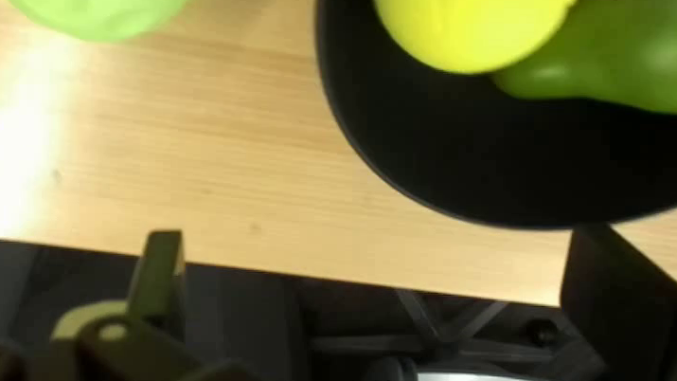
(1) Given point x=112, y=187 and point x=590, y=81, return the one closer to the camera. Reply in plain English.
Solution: Point x=590, y=81 is nearer.
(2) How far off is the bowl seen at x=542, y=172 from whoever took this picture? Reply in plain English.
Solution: The camera is 9.3 in from the bowl seen at x=542, y=172.
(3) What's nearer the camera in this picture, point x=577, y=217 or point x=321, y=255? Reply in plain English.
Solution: Point x=577, y=217.
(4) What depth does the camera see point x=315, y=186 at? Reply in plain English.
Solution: 12.0 in, roughly.
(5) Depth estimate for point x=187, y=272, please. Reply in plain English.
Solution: Estimated at 49.3 in.
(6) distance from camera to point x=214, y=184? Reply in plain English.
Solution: 11.9 in.
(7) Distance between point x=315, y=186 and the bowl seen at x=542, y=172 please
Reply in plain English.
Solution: Just about 4.1 in.
